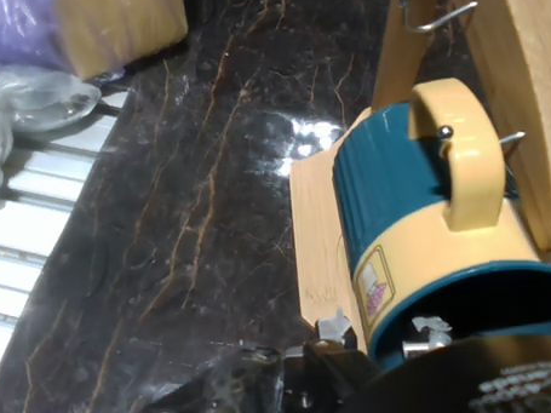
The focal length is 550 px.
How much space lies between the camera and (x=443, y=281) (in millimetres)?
173

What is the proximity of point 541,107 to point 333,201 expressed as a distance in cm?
23.1

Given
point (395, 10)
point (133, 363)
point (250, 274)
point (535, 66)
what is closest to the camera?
point (535, 66)

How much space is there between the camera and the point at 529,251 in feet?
0.564

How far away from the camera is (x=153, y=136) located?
0.425 metres

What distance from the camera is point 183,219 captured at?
0.389m

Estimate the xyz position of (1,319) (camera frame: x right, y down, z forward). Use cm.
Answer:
(-17.8, 7.3, 36.0)

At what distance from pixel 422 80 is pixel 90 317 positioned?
0.307 m

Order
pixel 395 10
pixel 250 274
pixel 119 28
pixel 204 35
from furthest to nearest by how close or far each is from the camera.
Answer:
1. pixel 204 35
2. pixel 119 28
3. pixel 250 274
4. pixel 395 10

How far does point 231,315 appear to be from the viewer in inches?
13.95

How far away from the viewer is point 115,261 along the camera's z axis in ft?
1.233

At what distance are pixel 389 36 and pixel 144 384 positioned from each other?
0.256 m

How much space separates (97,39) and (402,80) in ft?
0.727

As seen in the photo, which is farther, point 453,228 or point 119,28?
point 119,28

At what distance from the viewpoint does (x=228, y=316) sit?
35.4cm

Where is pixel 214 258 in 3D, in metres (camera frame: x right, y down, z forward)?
(-0.041, 0.036, 0.374)

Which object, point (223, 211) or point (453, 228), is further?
point (223, 211)

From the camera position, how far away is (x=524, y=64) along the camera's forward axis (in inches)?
6.48

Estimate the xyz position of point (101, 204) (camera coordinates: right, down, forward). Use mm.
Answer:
(-126, -2, 398)

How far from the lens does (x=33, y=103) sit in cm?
40.0

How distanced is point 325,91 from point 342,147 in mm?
192

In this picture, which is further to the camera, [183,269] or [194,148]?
[194,148]
